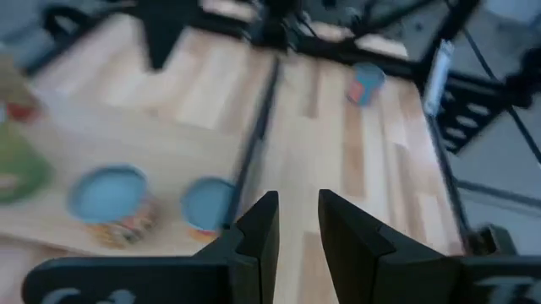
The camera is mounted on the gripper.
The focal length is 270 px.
To face the can at (113,203) head-on, the hand should translate 16 cm left and 7 cm down.
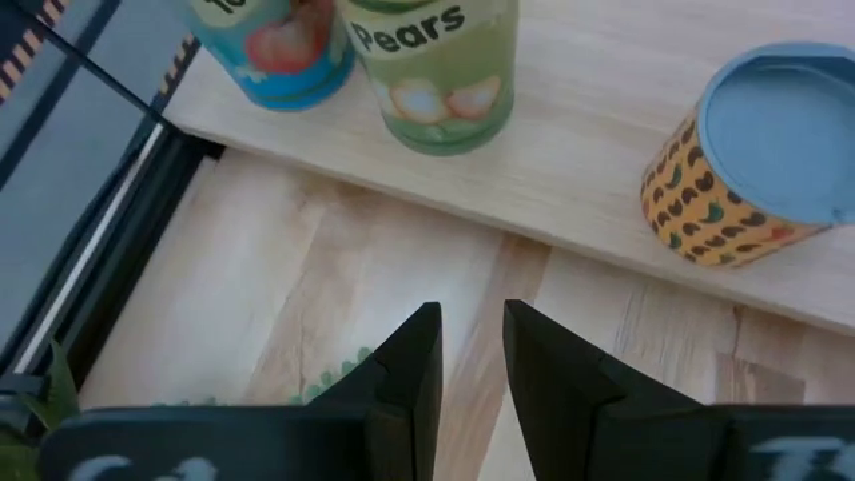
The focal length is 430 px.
To face the pepper-print can at (750,179) head-on, the hand should translate 9 cm right and 3 cm up.
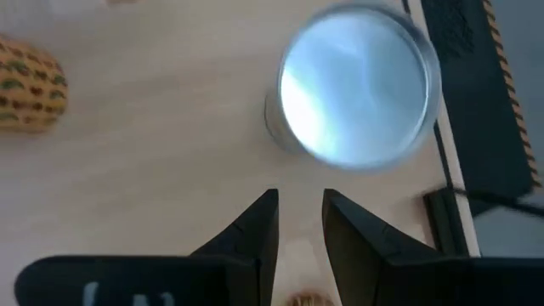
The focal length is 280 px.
To face the can at (352,103) head-on, the hand should translate 2 cm right and 3 cm up.
